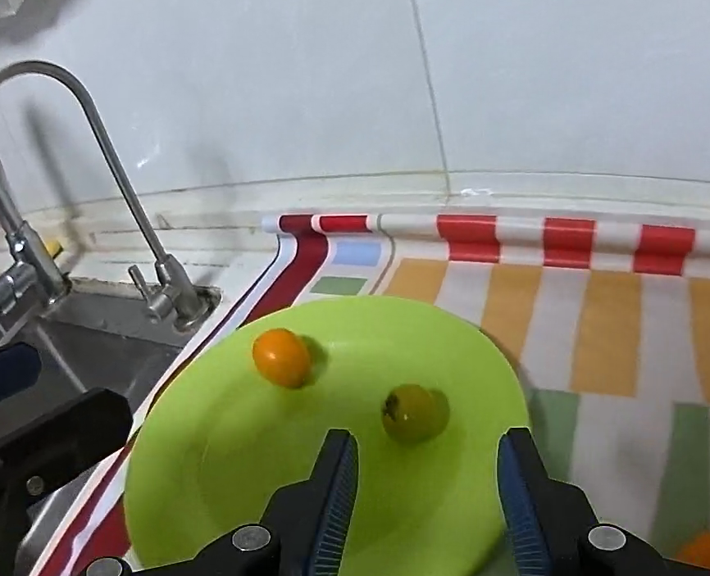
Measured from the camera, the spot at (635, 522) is 18 cm away.
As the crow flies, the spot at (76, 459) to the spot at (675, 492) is 23 cm.
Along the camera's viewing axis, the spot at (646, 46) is 23 cm out.
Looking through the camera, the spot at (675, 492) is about 18 cm away.
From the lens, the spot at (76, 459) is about 11 cm away.
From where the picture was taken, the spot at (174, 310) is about 44 cm away.
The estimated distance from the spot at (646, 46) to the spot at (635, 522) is 26 cm.
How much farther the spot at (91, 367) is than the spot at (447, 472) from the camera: 21 cm.
